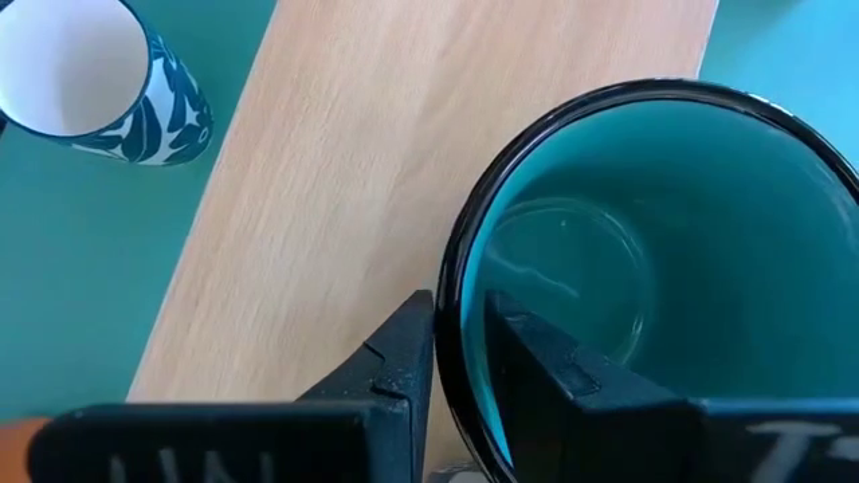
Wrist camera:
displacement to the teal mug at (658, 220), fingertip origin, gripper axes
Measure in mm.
right: 70 millimeters, up: 9 millimeters, forward: 48 millimeters
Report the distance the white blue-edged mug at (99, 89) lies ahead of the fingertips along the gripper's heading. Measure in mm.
144 millimeters
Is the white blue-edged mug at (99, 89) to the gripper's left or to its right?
left
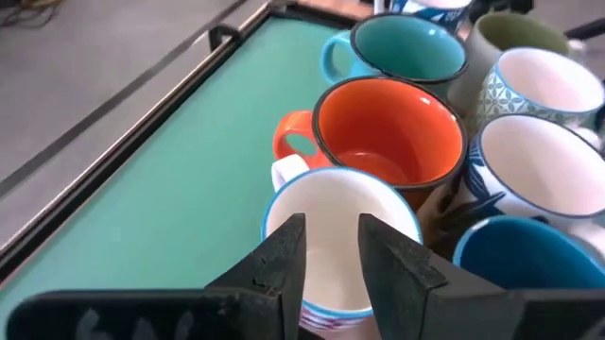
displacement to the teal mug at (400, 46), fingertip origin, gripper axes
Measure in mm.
right: 94 millimeters, up: 72 millimeters, forward: 268 millimeters
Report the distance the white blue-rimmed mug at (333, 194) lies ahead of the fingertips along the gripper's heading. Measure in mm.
71 millimeters
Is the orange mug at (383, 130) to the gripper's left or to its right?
right
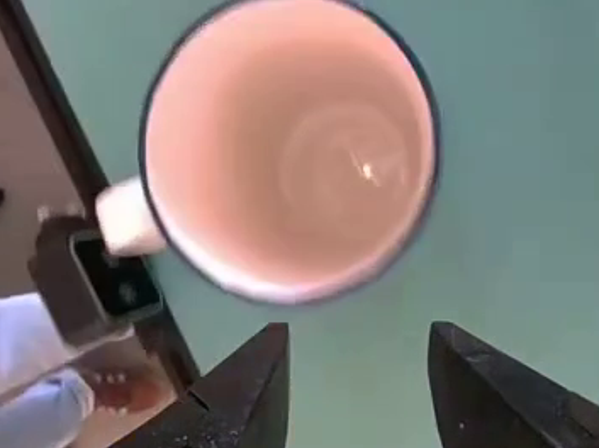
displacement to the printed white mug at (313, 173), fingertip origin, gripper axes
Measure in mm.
left: 13 millimeters, up: 6 millimeters, forward: 144 millimeters
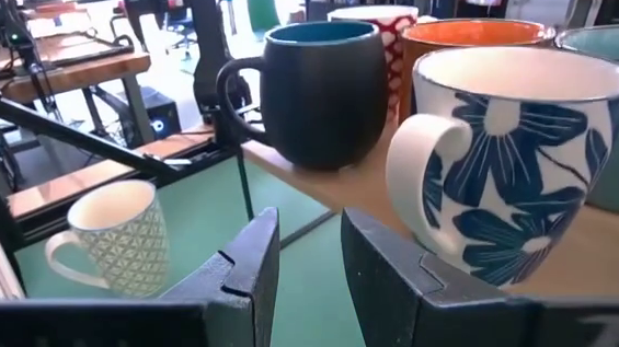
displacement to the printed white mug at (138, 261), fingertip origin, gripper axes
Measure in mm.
left: 155 millimeters, down: 155 millimeters, forward: 200 millimeters
